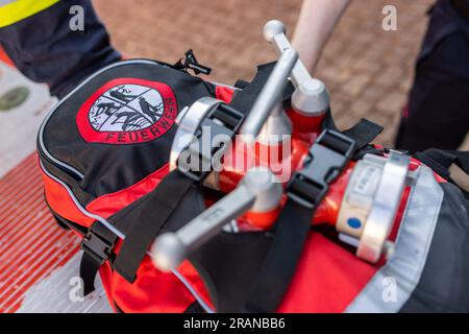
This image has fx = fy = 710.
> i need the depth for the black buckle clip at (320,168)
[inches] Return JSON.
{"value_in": 27.1}
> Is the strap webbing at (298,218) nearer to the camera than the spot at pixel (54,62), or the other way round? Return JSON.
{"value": "strap webbing at (298,218)"}
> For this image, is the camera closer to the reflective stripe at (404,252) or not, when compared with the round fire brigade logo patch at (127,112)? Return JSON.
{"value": true}
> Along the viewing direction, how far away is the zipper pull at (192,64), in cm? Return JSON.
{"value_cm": 91.6}
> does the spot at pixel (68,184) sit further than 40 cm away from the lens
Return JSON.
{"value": true}
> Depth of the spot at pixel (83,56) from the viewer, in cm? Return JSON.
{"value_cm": 101.4}
